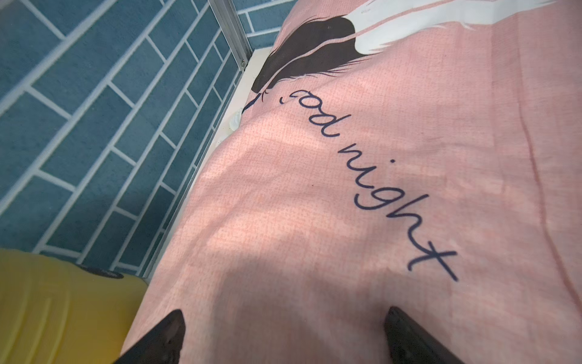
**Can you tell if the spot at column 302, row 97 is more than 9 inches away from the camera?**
No.

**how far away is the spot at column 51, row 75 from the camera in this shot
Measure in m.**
0.216

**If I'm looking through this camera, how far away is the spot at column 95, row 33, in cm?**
24.8

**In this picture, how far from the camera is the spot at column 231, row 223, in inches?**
5.3

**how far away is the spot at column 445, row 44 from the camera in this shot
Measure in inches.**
6.0

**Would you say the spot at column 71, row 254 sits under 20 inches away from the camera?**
Yes.

